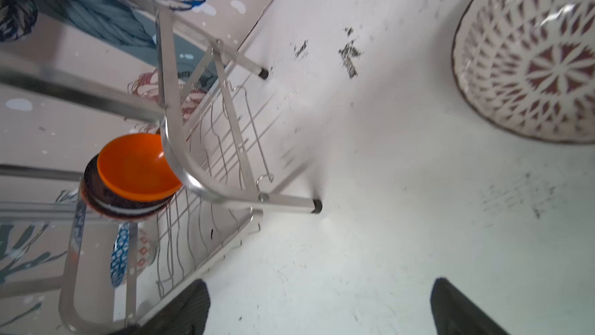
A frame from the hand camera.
**Imagine arms parked at each side of the frame. Which arm, right or left, would need to stretch more to reach the orange bowl located at (136,164)?**
Right

**Which side of the frame should the arm head for if it wants to avoid the orange bowl located at (136,164): left or right?**
Right

